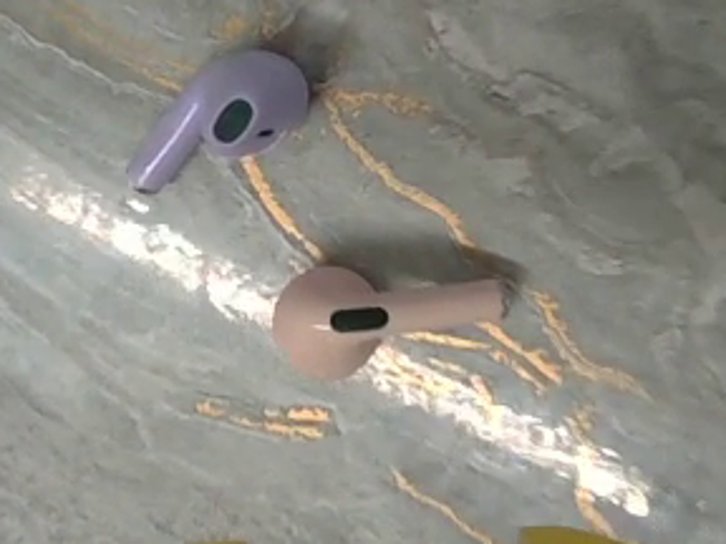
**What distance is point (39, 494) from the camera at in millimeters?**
about 177 millimeters

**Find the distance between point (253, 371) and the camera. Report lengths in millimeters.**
about 155 millimeters

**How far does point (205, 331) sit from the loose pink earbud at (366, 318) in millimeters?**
about 35 millimeters

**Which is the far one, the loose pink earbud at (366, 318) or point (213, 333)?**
point (213, 333)

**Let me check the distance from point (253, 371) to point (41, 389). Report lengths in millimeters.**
about 40 millimeters

